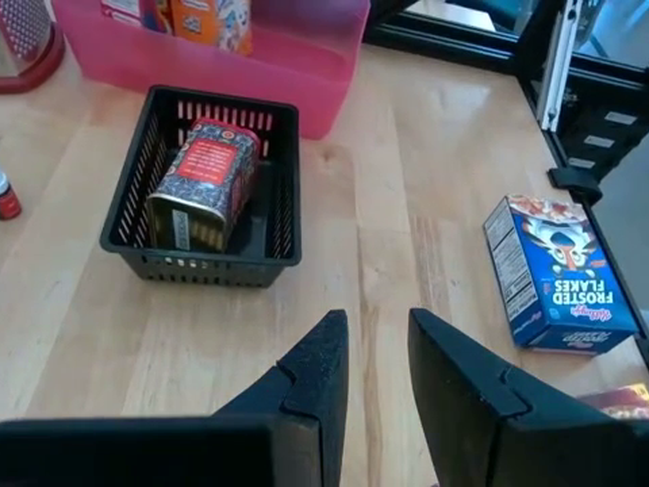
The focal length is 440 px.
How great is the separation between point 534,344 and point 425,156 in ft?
0.677

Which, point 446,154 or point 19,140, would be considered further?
point 446,154

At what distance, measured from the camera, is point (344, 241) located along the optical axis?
0.345 metres

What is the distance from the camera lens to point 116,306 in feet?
0.902

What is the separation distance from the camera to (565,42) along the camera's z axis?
0.507 meters

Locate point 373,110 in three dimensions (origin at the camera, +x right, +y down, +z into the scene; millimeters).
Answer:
(52, -139, 459)

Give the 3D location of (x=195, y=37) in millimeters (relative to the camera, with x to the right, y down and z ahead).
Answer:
(-114, -183, 391)

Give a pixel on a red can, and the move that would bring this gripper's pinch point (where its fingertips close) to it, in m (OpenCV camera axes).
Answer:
(206,177), offset (-0.083, -0.059, 0.155)

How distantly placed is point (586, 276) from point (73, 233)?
0.365m

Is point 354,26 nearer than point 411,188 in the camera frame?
No

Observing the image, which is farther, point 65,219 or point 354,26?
point 354,26

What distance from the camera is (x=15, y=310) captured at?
0.855 ft

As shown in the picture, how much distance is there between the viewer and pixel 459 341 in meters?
0.084

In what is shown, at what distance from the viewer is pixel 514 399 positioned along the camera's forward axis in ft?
0.202

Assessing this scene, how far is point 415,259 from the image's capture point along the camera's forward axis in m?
0.349

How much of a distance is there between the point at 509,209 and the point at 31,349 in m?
0.339

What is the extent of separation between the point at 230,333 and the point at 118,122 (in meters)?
0.216

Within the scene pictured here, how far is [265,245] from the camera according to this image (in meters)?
0.322
